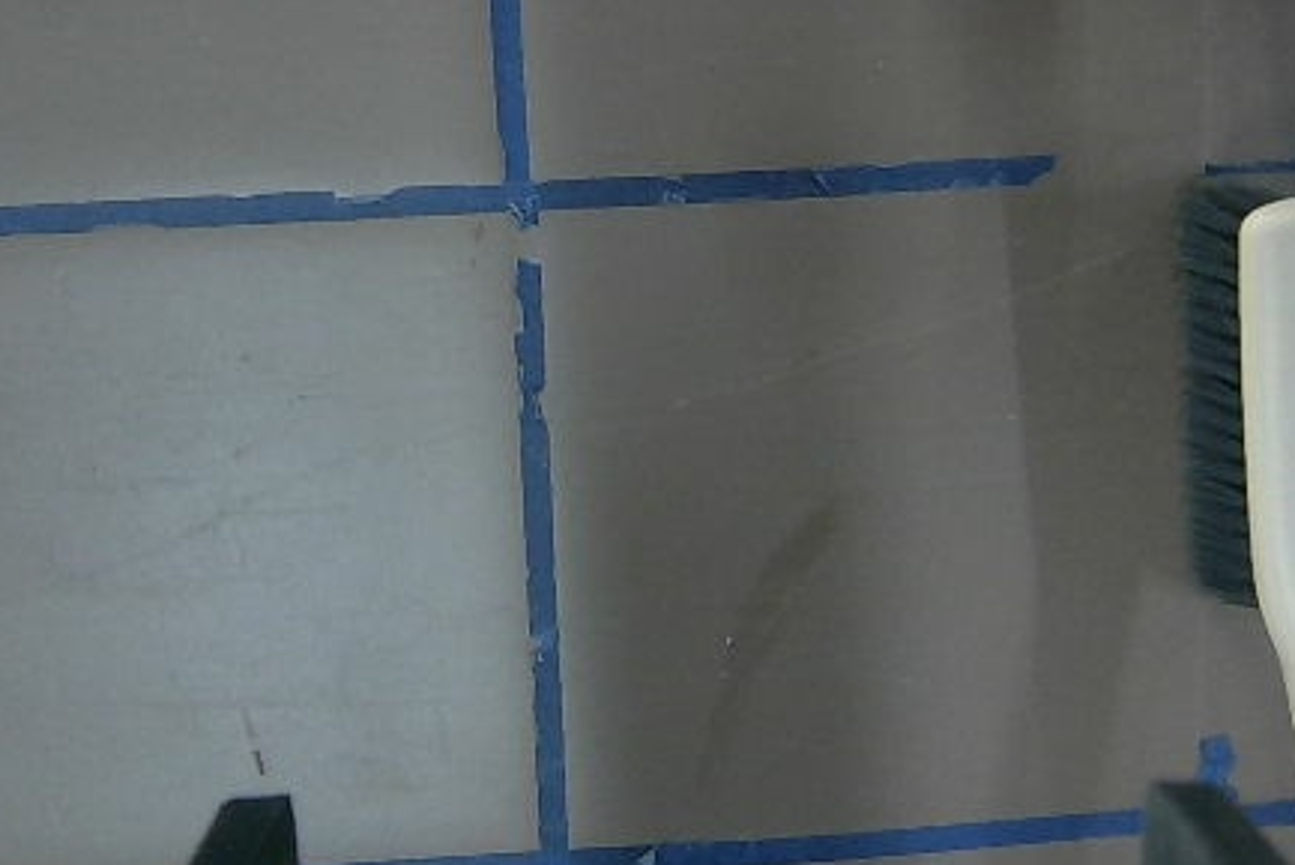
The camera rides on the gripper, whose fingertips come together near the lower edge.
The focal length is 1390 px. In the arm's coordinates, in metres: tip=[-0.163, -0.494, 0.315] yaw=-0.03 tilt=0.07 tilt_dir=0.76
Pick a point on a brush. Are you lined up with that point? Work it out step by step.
Brush: at (1275, 339)
Going straight down, the gripper lands at: (602, 435)
Error right in the picture ≈ 0.207 m
Error up in the picture ≈ 0.033 m
Picture right, in the arm's axes = (cos(yaw), sin(yaw)) = (cos(-0.03), sin(-0.03)) = (1.000, -0.030)
Picture up, in the arm's axes = (-sin(yaw), cos(yaw)) = (0.030, 1.000)
Move = error right × picture right + error up × picture up = 0.207 × (1.000, -0.030) + 0.033 × (0.030, 1.000) = (0.208, 0.027) m
Goal = tip + move = (-0.163, -0.494) + (0.208, 0.027) = (0.045, -0.467) m
Distance to move = √(0.208² + 0.027²) = 0.210 m
Lined up (within 0.02 m)? 0.210 ≥ 0.02, so no
